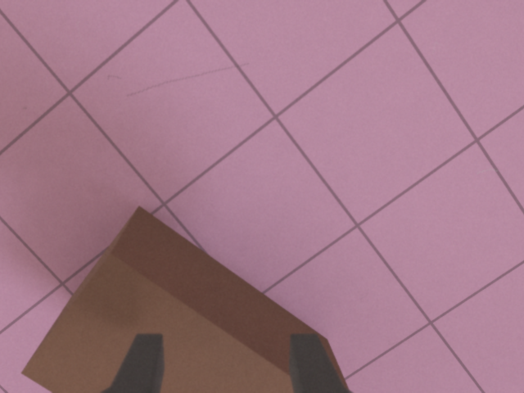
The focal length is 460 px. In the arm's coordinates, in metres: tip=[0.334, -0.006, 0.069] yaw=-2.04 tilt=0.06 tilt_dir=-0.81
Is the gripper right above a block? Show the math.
Block: at (173, 303)
Where the gripper would land: (222, 259)
Error right in the image ~ -0.013 m
Error up in the image ~ 0.007 m (measured parallel to the ground, though from here the point appears below the landing spot)
Image right, in the arm's axes = (cos(yaw), sin(yaw)) = (cos(-2.04), sin(-2.04)) = (-0.452, -0.892)
Image up, in the arm's axes = (-sin(yaw), cos(yaw)) = (0.892, -0.452)
Move = error right * image right + error up * image up = -0.013 * (-0.452, -0.892) + 0.007 * (0.892, -0.452) = (0.012, 0.008) m
New position = tip + move = (0.334, -0.006) + (0.012, 0.008) = (0.346, 0.002) m
Length of the move = sqrt(0.012**2 + 0.008**2) = 0.014 m
Lined up (within 0.02 m)? 0.014 < 0.02, so yes
